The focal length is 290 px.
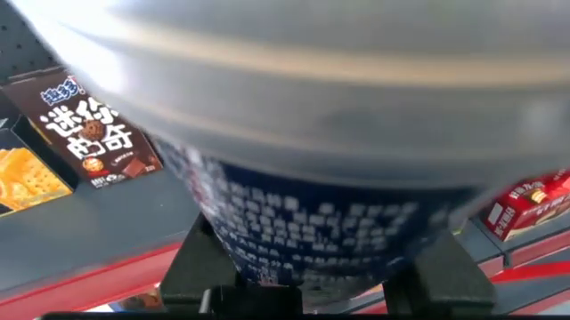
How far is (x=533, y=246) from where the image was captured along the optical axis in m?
0.651

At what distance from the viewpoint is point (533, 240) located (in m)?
0.646

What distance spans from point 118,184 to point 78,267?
0.107 metres

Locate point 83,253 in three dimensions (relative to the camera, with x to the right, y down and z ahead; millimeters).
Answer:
(-207, 92, 299)

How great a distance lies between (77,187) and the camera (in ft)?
1.197

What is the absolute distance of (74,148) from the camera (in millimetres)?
316

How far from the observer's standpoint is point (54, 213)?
0.342 metres

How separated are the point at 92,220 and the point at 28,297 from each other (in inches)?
3.35

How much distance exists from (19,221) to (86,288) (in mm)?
141

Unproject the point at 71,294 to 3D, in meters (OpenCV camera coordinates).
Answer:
(-0.209, 0.128, 0.285)

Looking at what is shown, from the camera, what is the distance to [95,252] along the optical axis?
0.979 feet

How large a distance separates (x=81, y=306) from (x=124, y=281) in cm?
4.9

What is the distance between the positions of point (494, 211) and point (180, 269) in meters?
0.752

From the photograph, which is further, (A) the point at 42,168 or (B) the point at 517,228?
(B) the point at 517,228

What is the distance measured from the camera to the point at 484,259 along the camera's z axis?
25.13 inches

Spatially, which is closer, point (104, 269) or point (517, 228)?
point (104, 269)

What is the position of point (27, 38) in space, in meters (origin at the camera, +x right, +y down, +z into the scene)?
(-0.335, -0.164, 0.378)

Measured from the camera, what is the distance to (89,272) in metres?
0.285

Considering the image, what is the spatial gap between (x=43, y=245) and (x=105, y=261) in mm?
85

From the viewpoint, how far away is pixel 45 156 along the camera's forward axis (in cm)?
32.5
